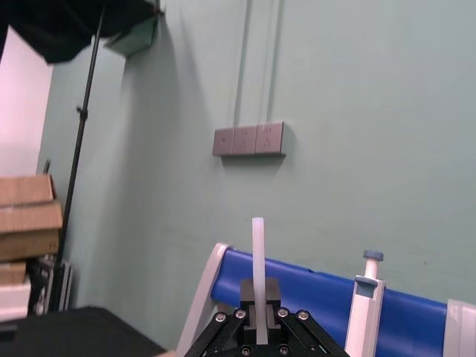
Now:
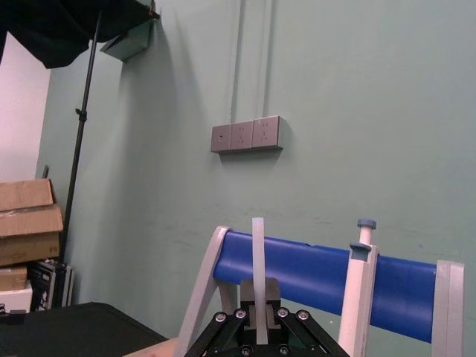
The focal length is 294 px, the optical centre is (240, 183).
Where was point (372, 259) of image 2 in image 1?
[379, 296]
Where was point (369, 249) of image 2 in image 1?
[375, 284]
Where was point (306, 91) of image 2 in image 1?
[311, 97]
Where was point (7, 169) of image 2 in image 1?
[7, 163]
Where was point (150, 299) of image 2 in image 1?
[148, 301]
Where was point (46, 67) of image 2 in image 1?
[48, 62]
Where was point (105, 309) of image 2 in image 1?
[103, 315]
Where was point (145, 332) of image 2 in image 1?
[143, 341]
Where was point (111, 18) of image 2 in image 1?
[115, 15]
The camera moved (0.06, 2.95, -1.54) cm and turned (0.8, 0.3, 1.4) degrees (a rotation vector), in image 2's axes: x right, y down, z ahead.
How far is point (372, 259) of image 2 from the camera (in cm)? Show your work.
Same point in image 1: (379, 296)
Lens distortion: small
Corrected for the turn = (379, 296) rotated by (-0.8, -0.3, -1.4) degrees = (381, 297)
Parallax in y = 297 - 259 = 38 px
Pixels from centre = 297 - 183 = 114 px
Depth = (focal length × move down - pixels from centre × move ahead) / parallax = (294 × 2.95 - 114 × (-1.54)) / 38 = (867.3 - (-175.56)) / 38 = 1042.86 / 38 = 27.4 cm
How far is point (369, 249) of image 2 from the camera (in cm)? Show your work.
Same point in image 1: (375, 284)
Lens distortion: small
Corrected for the turn = (375, 284) rotated by (-0.8, -0.3, -1.4) degrees = (376, 285)
Parallax in y = 285 - 249 = 36 px
Pixels from centre = 285 - 183 = 102 px
Depth = (focal length × move down - pixels from centre × move ahead) / parallax = (294 × 2.95 - 102 × (-1.54)) / 36 = (867.3 - (-157.08)) / 36 = 1024.38 / 36 = 28.5 cm
